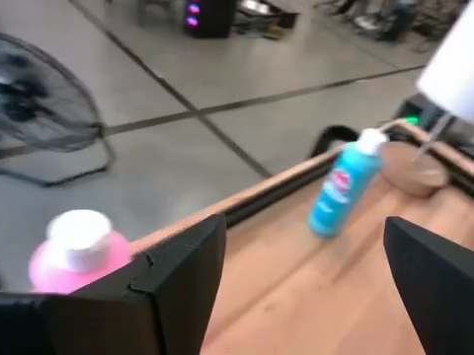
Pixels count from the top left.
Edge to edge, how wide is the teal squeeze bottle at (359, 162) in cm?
approx. 4.7 cm
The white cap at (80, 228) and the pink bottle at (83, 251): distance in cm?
approx. 1.3 cm
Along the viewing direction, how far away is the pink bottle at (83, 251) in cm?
approx. 16.6 cm
